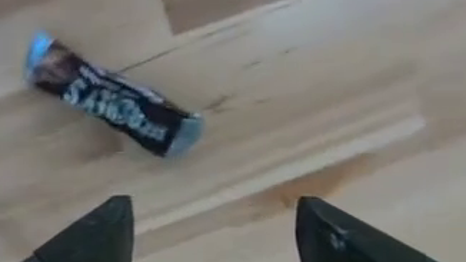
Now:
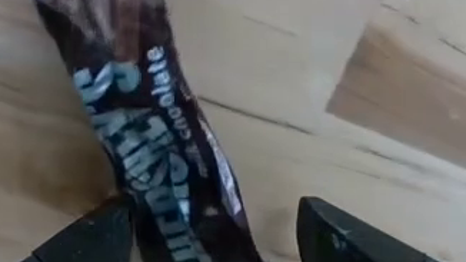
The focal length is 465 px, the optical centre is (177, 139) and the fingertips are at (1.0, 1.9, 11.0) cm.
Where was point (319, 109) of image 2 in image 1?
[171, 36]
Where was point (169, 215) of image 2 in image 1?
[142, 124]
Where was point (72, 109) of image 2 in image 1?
[76, 115]
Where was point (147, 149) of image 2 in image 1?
[111, 104]
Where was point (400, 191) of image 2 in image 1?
[236, 40]
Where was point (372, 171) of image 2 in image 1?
[217, 41]
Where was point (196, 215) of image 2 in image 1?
[149, 115]
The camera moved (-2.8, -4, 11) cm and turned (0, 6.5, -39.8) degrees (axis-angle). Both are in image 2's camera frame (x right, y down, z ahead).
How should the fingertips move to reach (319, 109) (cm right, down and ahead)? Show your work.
In image 1: (171, 36)
Lens distortion: small
Without the rotation = (171, 36) rotated by (0, -6.5, 39.8) degrees = (190, 39)
Parallax in x = 190 - 319 = -129 px
Pixels from centre = 190 - 177 = 13 px
Depth = (focal length · move right - pixels from centre · move ahead) / parallax = (465 · (-2.8) - 13 · 11) / (-129) = (-1302 - 143) / (-129) = -1445 / (-129) = 11.2 cm
Right of the camera = (x - centre x) · depth / focal length = (319 - 177) · 11.2 / 465 = 3.4 cm
Down from the camera = (y - centre y) · depth / focal length = (109 - 139) · 11.2 / 465 = -0.7 cm
Offset = (right, down, depth) - fingertips = (3.4, -0.7, 11.2) - (1.0, 1.9, 11.0) = (2.4, -2.6, 0.2) cm
If I closed now, would that point be between the fingertips? no
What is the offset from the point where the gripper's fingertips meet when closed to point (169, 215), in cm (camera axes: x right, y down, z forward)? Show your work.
In image 1: (142, 124)
Lens distortion: small
Without the rotation = (142, 124) rotated by (0, -6.5, 39.8) degrees = (111, 87)
Parallax in y = 87 - 215 = -128 px
Pixels from centre = 87 - 139 = -52 px
Depth = (focal length · move down - pixels from centre · move ahead) / parallax = (465 · (-4) - (-52) · 11) / (-128) = (-1860 - (-572)) / (-128) = -1288 / (-128) = 10.1 cm
Right of the camera = (x - centre x) · depth / focal length = (169 - 177) · 10.1 / 465 = -0.2 cm
Down from the camera = (y - centre y) · depth / focal length = (215 - 139) · 10.1 / 465 = 1.7 cm
Offset = (right, down, depth) - fingertips = (-0.2, 1.7, 10.1) - (1.0, 1.9, 11.0) = (-1.2, -0.2, -0.9) cm
If I closed now, would that point be between the fingertips? yes
